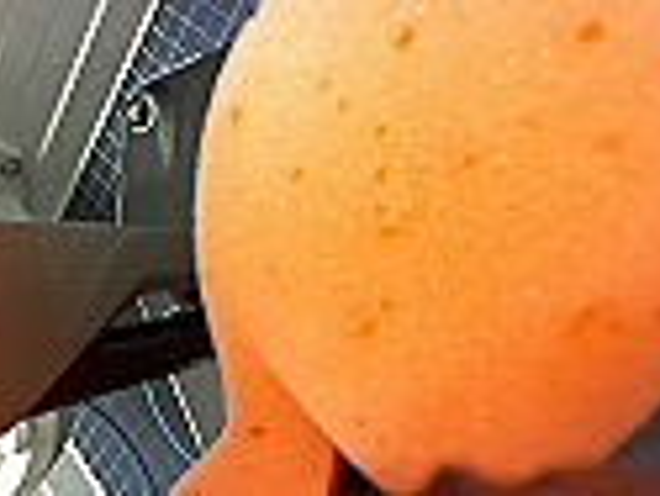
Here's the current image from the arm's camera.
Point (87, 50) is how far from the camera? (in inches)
41.3 inches

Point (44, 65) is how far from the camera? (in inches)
39.5 inches

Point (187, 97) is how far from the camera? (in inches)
23.4 inches

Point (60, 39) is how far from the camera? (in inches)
39.2 inches

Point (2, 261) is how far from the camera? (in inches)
6.1 inches

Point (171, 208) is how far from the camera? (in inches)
23.1 inches

